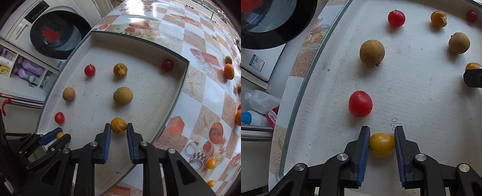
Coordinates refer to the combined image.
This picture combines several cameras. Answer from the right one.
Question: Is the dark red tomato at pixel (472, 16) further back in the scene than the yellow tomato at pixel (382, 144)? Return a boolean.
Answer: True

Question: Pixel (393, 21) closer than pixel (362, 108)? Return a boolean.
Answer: False

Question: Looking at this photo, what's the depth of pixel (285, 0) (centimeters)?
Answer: Depth: 47 centimeters.

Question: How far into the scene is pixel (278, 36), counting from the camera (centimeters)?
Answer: The depth is 55 centimeters.

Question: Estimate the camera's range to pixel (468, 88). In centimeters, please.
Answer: Roughly 13 centimeters.

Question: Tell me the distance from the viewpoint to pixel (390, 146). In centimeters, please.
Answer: The camera is 11 centimeters from pixel (390, 146).

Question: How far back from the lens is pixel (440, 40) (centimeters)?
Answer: Pixel (440, 40) sits about 15 centimeters away.

